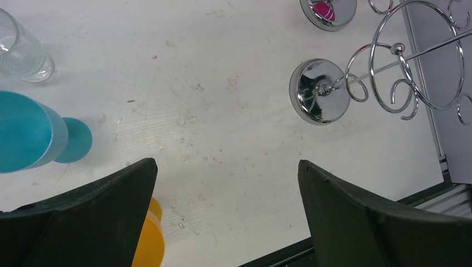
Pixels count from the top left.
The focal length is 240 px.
- Would packing the blue cup at (43, 137) away shrink the tally of items right of the gripper in the camera's view? Return JSON.
- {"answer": "no"}
- Would shoving the rack at (321, 94) rightward bring it closer to the middle of the picture? Return JSON.
- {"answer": "no"}
